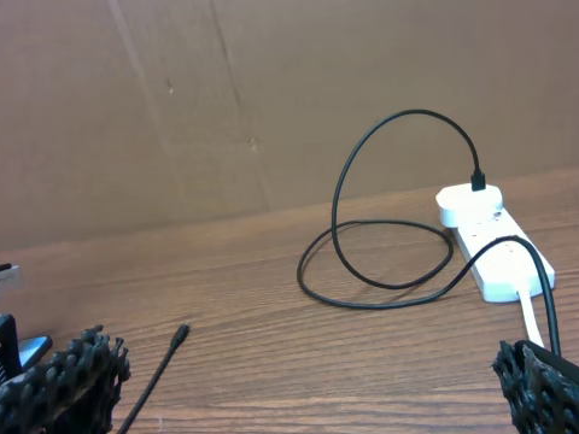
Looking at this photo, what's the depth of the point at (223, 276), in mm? 509 mm
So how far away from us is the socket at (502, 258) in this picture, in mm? 358 mm
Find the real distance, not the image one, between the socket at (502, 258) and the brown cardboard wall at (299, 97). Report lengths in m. 0.362 m
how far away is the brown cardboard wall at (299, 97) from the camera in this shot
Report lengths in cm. 57.9 cm
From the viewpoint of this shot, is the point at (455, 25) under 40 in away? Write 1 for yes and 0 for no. 1
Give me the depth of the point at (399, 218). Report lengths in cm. 53.3 cm
